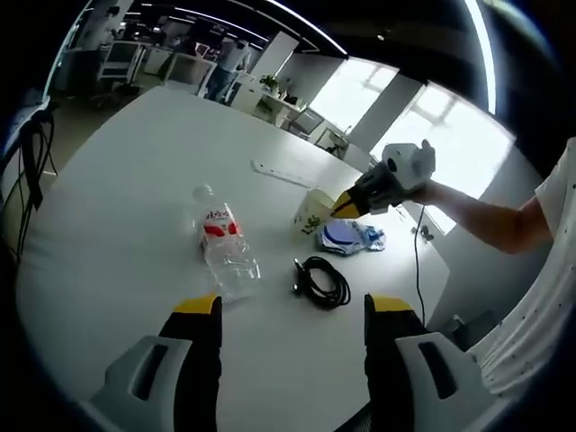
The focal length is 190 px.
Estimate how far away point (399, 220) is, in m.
1.169
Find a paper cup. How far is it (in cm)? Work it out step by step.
Position in the image: (315, 211)
Edge pixels: (298, 208), (325, 222)
Size in pixels = √((325 − 298)² + (222 − 208)²) = 30 px
Physical size ≈ 5.4 cm
Depth = focal length × physical size / size in pixels = 190 × 5.4 / 30 = 34.2 cm
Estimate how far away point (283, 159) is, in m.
0.672
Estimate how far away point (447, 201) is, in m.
0.270
